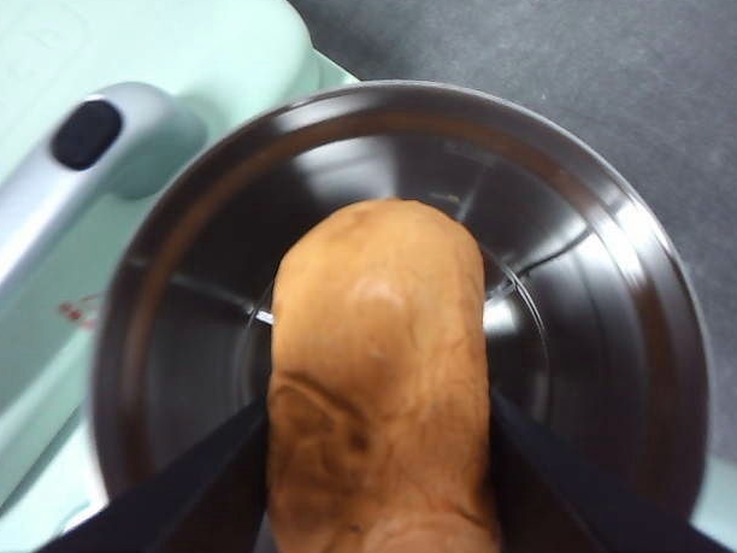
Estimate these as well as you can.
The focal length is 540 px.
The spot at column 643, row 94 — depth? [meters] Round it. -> About 0.29 m.
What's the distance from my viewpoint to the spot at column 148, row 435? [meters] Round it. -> About 0.15 m.
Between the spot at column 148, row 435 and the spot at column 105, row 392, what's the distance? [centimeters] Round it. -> About 2 cm apart.
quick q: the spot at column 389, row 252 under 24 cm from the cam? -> yes
